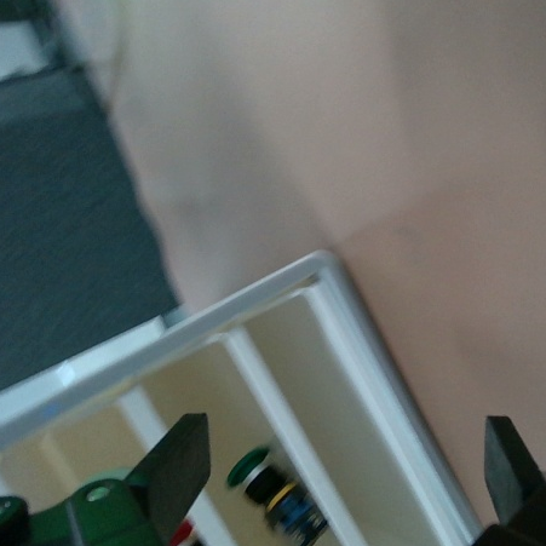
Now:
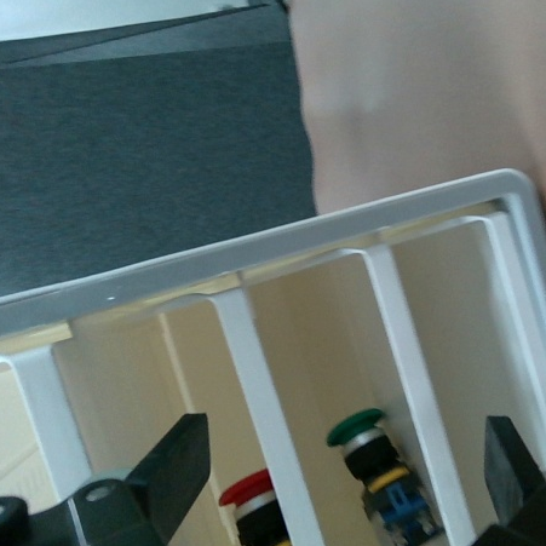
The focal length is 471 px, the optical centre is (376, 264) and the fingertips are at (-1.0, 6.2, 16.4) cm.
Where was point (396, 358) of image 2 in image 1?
[267, 406]
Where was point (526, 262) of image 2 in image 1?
[343, 313]
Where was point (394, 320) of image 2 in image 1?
[258, 378]
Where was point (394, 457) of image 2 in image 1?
[284, 477]
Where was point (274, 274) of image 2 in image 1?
[158, 367]
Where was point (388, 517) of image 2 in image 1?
[286, 523]
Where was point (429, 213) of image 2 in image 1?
[268, 296]
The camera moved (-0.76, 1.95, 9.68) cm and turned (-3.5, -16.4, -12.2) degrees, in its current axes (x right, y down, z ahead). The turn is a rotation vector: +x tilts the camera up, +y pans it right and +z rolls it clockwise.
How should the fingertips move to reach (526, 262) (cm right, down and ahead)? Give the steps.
In image 1: (343, 313)
Lens distortion: small
Corrected for the turn = (343, 313) rotated by (3.5, 16.4, 12.2) degrees = (472, 291)
Shift in x = 472 - 526 = -54 px
Pixels from centre = 472 - 376 = 96 px
Depth = (focal length · move right - pixels from centre · move ahead) / shift = (471 · (-0.76) - 96 · 9.68) / (-54) = (-357.96 - 929.28) / (-54) = -1287.24 / (-54) = 23.8 cm
Right of the camera = (x - centre x) · depth / focal length = (526 - 376) · 23.8 / 471 = 7.6 cm
Down from the camera = (y - centre y) · depth / focal length = (262 - 264) · 23.8 / 471 = -0.1 cm
From the fingertips = (right, down, depth) - fingertips = (7.6, -0.1, 23.8) - (-1.0, 6.2, 16.4) = (8.6, -6.3, 7.4) cm
Would the fingertips close on that exact spot? no
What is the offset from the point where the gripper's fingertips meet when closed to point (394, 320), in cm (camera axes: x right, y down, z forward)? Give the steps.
In image 1: (258, 378)
Lens distortion: small, but the parallax is too slight for a reliable depth
Estimated depth ≈ 21.4 cm
Right of the camera = (x - centre x) · depth / focal length = (394 - 376) · 21.4 / 471 = 0.8 cm
Down from the camera = (y - centre y) · depth / focal length = (320 - 264) · 21.4 / 471 = 2.5 cm
From the fingertips = (right, down, depth) - fingertips = (0.8, 2.5, 21.4) - (-1.0, 6.2, 16.4) = (1.8, -3.7, 5.0) cm
Would the fingertips close on that exact spot? no
